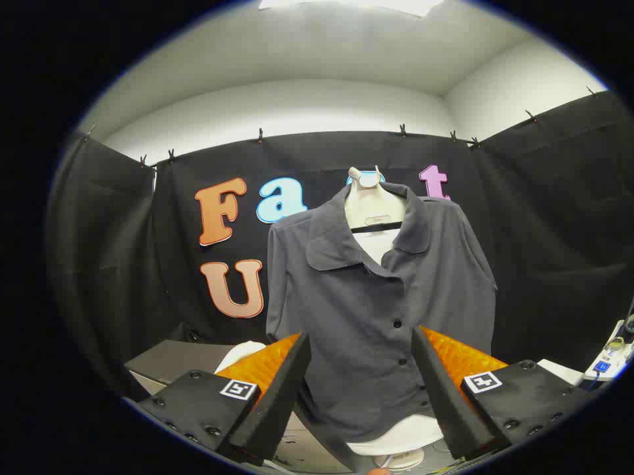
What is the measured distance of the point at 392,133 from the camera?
1071 mm

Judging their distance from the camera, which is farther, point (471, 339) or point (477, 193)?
point (477, 193)

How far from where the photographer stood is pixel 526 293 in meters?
0.701

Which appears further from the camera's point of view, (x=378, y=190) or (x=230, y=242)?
(x=230, y=242)

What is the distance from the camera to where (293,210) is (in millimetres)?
1052

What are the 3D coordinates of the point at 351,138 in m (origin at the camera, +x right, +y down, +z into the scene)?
(0.168, -0.643, 1.086)

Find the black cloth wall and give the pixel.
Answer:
(564, 218)

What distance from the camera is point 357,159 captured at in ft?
3.490

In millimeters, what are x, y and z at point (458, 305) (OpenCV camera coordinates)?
(258, 146, 320)

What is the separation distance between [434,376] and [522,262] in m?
1.231

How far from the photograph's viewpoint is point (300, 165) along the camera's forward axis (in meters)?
1.090

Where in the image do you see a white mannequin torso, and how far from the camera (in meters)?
(374, 204), 0.389 meters

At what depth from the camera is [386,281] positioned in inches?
13.15

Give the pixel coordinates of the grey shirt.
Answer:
(379, 311)

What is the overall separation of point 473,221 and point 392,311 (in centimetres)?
100.1

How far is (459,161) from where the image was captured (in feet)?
3.369

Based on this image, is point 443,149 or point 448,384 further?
point 443,149

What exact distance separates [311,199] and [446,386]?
1.048 meters

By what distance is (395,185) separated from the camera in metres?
0.399

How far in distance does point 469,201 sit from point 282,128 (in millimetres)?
1231
